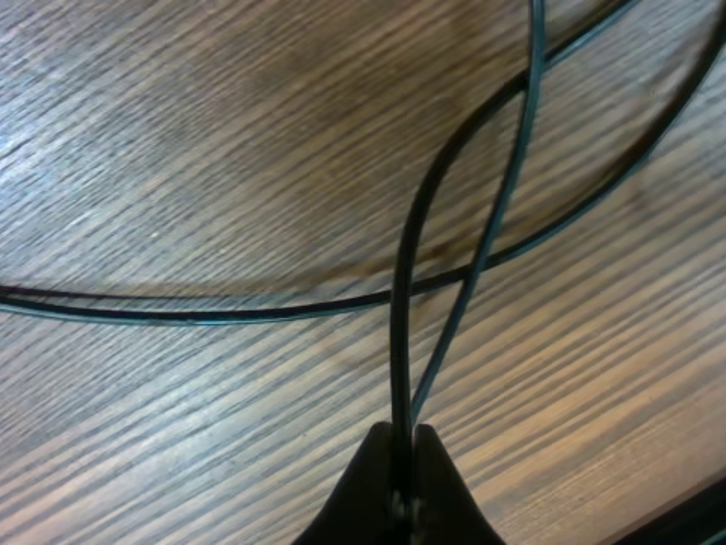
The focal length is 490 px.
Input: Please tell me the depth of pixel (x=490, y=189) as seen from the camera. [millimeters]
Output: 130 mm
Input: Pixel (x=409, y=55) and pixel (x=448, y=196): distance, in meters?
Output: 0.036 m
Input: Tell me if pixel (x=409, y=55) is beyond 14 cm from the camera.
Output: no
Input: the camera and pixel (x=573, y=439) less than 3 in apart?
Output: no
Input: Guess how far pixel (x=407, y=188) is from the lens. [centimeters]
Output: 12.6 cm
